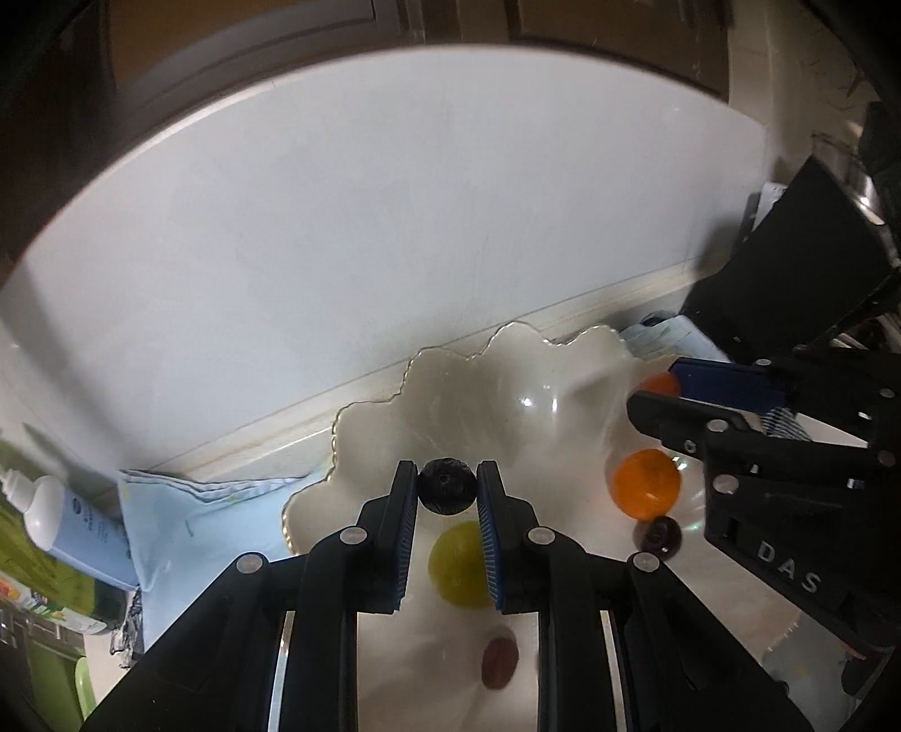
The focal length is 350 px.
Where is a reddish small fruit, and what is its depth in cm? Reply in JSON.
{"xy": [500, 663], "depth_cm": 13.3}
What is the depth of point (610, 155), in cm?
17.7
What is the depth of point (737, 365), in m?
0.102
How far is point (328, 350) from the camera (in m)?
0.201
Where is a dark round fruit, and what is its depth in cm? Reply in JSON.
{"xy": [657, 534], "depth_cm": 15.9}
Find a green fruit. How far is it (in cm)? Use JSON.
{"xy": [456, 566], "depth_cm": 14.7}
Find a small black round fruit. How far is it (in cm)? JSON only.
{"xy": [449, 490], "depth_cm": 11.5}
